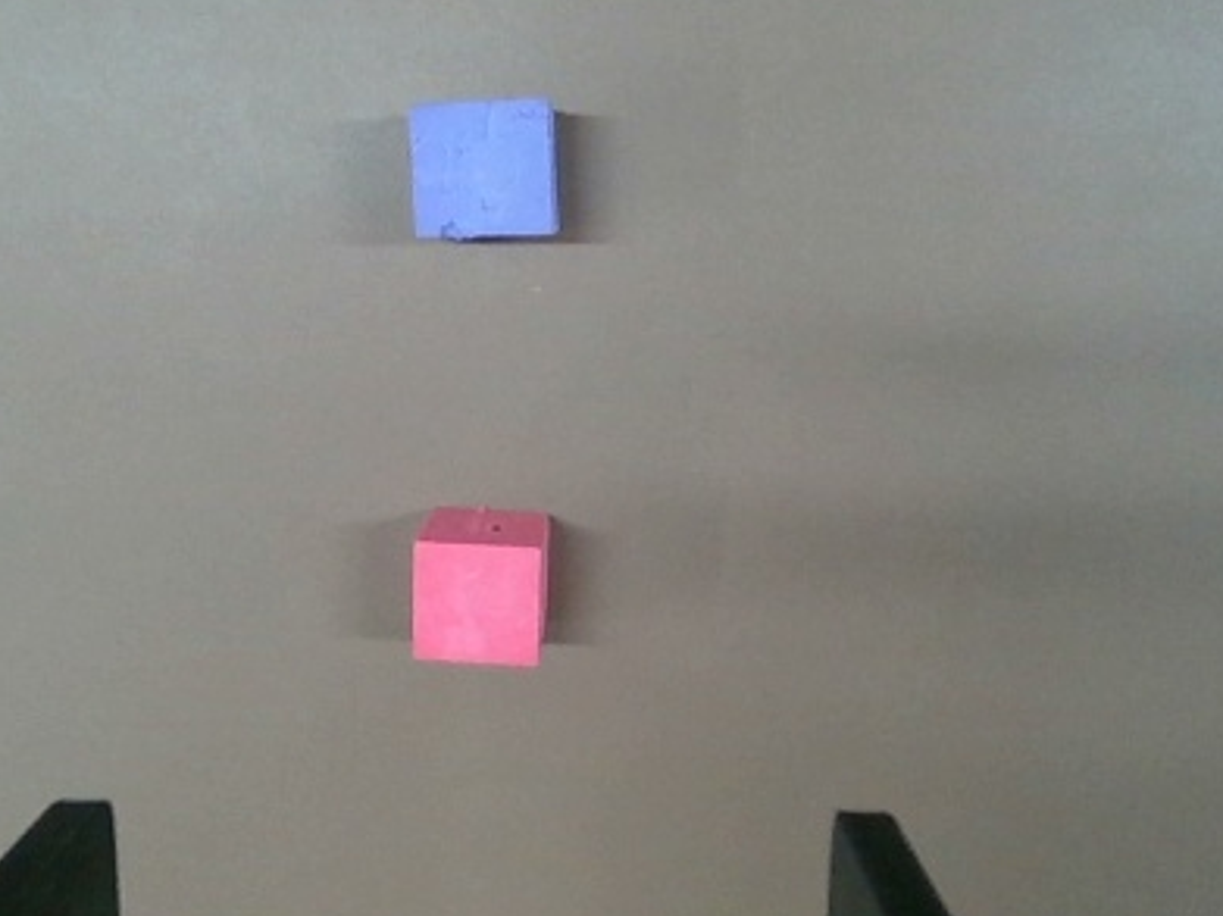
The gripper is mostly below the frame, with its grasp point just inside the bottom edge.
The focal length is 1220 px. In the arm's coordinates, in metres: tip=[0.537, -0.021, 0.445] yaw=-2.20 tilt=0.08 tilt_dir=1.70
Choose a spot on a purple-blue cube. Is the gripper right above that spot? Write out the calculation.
Purple-blue cube: pixel (483, 170)
Going straight down, the gripper lands at: (582, 419)
Gap right in the picture: about -0.039 m
Gap up in the picture: about 0.120 m
Picture right, in the arm's axes = (cos(yaw), sin(yaw)) = (cos(-2.20), sin(-2.20)) = (-0.589, -0.808)
Picture up, in the arm's axes = (-sin(yaw), cos(yaw)) = (0.808, -0.589)
Move = gap right * picture right + gap up * picture up = -0.039 * (-0.589, -0.808) + 0.120 * (0.808, -0.589) = (0.120, -0.039) m
New position = tip + move = (0.537, -0.021) + (0.120, -0.039) = (0.657, -0.060) m
Length of the move = sqrt(0.120^2 + (-0.039)^2) = 0.126 m
Lined up (within 0.02 m)? 0.126 >= 0.02, so no
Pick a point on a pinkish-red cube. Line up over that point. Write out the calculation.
Pinkish-red cube: pixel (477, 586)
Going straight down, the gripper lands at: (582, 419)
Gap right in the picture: about -0.048 m
Gap up in the picture: about -0.070 m
Picture right, in the arm's axes = (cos(yaw), sin(yaw)) = (cos(-2.20), sin(-2.20)) = (-0.589, -0.808)
Picture up, in the arm's axes = (-sin(yaw), cos(yaw)) = (0.808, -0.589)
Move = gap right * picture right + gap up * picture up = -0.048 * (-0.589, -0.808) + (-0.070) * (0.808, -0.589) = (-0.028, 0.080) m
New position = tip + move = (0.537, -0.021) + (-0.028, 0.080) = (0.509, 0.059) m
Length of the move = sqrt((-0.028)^2 + 0.080^2) = 0.085 m
Lined up to begin with (within 0.02 m)? 0.085 >= 0.02, so no
